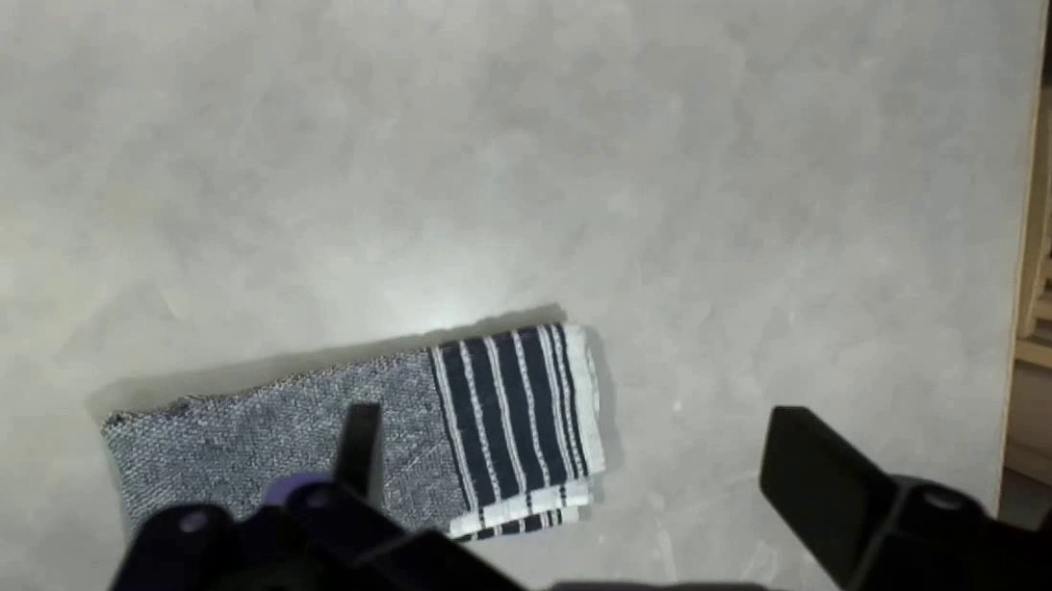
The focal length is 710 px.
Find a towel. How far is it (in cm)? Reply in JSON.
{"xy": [486, 398], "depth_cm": 49.7}
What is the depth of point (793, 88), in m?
0.528
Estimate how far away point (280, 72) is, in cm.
43.2
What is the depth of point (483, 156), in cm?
48.0
